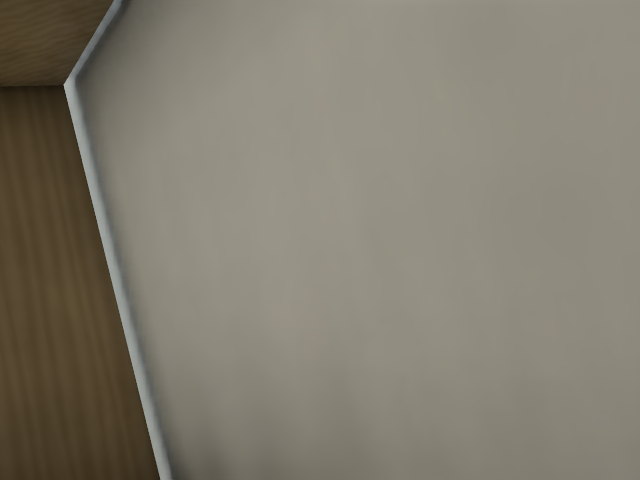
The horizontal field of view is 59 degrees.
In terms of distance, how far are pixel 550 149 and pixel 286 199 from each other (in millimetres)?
143

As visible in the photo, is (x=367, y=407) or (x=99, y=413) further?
(x=99, y=413)

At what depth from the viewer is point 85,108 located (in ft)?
1.646

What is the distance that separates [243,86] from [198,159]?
0.072 metres

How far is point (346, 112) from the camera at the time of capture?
23.9 cm

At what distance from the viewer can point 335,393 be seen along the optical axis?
28.5cm

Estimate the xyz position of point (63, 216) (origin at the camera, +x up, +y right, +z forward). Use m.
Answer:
(0.020, -0.216, 0.480)

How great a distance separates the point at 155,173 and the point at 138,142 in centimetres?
3.3

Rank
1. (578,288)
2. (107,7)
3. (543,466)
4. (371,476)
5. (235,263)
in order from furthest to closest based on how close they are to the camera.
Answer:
(107,7) → (235,263) → (371,476) → (543,466) → (578,288)

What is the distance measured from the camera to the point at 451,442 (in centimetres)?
22.8

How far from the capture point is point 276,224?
298 millimetres

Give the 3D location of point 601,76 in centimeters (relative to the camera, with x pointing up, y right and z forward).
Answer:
(4.5, 7.7, 15.6)

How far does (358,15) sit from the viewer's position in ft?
0.733

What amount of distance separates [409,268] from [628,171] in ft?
0.302

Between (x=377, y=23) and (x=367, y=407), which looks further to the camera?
(x=367, y=407)

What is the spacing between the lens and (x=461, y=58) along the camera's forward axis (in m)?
0.190

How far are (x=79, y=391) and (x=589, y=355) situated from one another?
0.414 meters

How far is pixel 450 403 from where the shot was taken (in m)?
0.224

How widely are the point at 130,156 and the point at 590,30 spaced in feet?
1.177

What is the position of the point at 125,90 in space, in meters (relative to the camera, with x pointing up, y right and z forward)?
(0.111, -0.144, 0.423)

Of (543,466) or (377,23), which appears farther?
(377,23)

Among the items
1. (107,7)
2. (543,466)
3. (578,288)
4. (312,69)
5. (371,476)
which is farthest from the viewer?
(107,7)

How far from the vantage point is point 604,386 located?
0.567 feet
